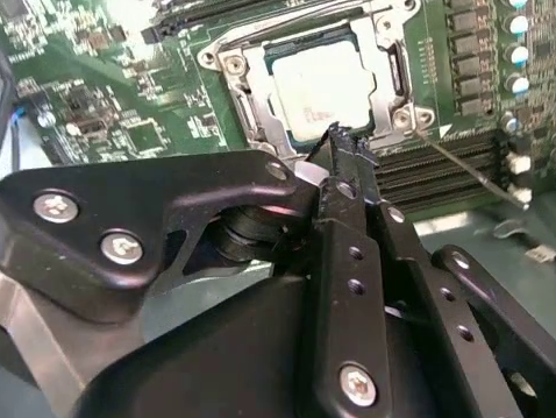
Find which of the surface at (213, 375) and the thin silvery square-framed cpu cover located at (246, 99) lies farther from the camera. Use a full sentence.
For the surface at (213, 375) versus the thin silvery square-framed cpu cover located at (246, 99), the deeper object is the thin silvery square-framed cpu cover located at (246, 99).
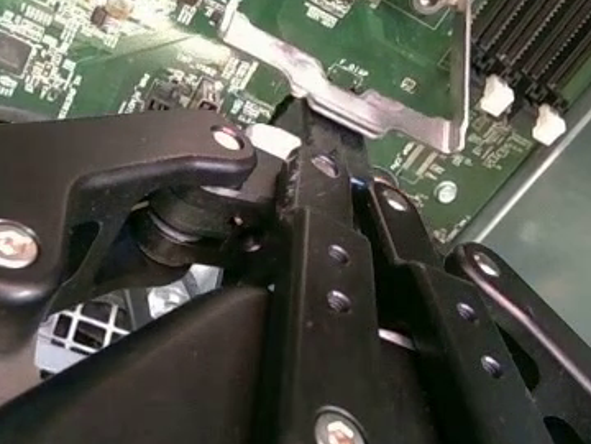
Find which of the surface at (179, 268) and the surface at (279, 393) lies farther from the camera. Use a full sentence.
For the surface at (179, 268) versus the surface at (279, 393), the deeper object is the surface at (179, 268).
